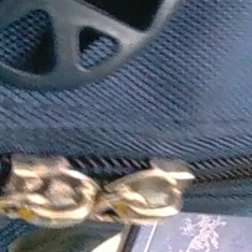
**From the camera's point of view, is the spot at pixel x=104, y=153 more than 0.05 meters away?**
yes

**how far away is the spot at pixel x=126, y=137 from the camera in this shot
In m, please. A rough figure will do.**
About 0.07 meters.

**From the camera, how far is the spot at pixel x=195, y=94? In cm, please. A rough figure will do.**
I'd say 7 centimeters.

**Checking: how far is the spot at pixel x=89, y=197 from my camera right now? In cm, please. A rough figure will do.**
About 8 centimeters from the camera.

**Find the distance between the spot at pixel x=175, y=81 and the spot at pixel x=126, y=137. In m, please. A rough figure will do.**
I'd say 0.01 meters.

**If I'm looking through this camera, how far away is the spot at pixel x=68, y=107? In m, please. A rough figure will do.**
It's roughly 0.07 meters from the lens.

